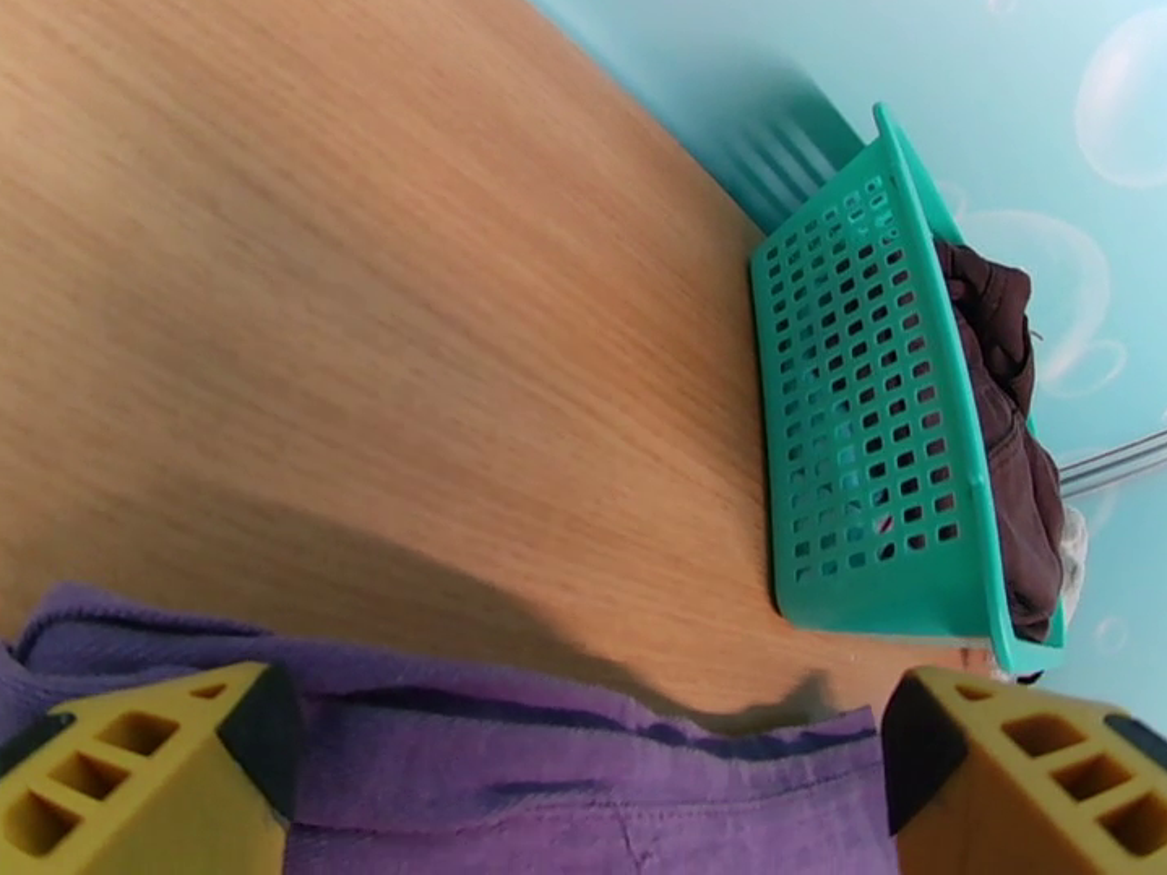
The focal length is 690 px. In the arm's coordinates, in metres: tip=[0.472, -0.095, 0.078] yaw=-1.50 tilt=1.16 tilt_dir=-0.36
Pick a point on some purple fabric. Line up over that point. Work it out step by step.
Purple fabric: at (442, 767)
Going straight down, the gripper lands at: (443, 717)
Offset right in the picture ≈ -0.001 m
Offset up in the picture ≈ -0.010 m
Picture right, in the arm's axes = (cos(yaw), sin(yaw)) = (cos(-1.50), sin(-1.50)) = (0.071, -0.997)
Picture up, in the arm's axes = (-sin(yaw), cos(yaw)) = (0.997, 0.071)
Move = offset right × picture right + offset up × picture up = -0.001 × (0.071, -0.997) + (-0.010) × (0.997, 0.071) = (-0.010, 0.000) m
Target = tip + move = (0.472, -0.095) + (-0.010, 0.000) = (0.462, -0.095) m
Distance to move = √((-0.010)² + 0.000²) = 0.010 m
Lined up already (within 0.02 m)? 0.010 < 0.02, so yes
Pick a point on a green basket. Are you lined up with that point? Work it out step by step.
Green basket: at (878, 476)
Going straight down, the gripper lands at: (443, 717)
Offset right in the picture ≈ 0.165 m
Offset up in the picture ≈ 0.087 m
Picture right, in the arm's axes = (cos(yaw), sin(yaw)) = (cos(-1.50), sin(-1.50)) = (0.071, -0.997)
Picture up, in the arm's axes = (-sin(yaw), cos(yaw)) = (0.997, 0.071)
Move = offset right × picture right + offset up × picture up = 0.165 × (0.071, -0.997) + 0.087 × (0.997, 0.071) = (0.098, -0.158) m
Target = tip + move = (0.472, -0.095) + (0.098, -0.158) = (0.570, -0.253) m
Distance to move = √(0.098² + (-0.158)²) = 0.186 m
Lined up (within 0.02 m)? 0.186 ≥ 0.02, so no
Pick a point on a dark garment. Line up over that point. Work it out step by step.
Dark garment: at (987, 294)
Going straight down, the gripper lands at: (443, 717)
Offset right in the picture ≈ 0.271 m
Offset up in the picture ≈ 0.206 m
Picture right, in the arm's axes = (cos(yaw), sin(yaw)) = (cos(-1.50), sin(-1.50)) = (0.071, -0.997)
Picture up, in the arm's axes = (-sin(yaw), cos(yaw)) = (0.997, 0.071)
Move = offset right × picture right + offset up × picture up = 0.271 × (0.071, -0.997) + 0.206 × (0.997, 0.071) = (0.225, -0.256) m
Target = tip + move = (0.472, -0.095) + (0.225, -0.256) = (0.697, -0.351) m
Distance to move = √(0.225² + (-0.256)²) = 0.341 m
Lined up already (within 0.02 m)? 0.341 ≥ 0.02, so no
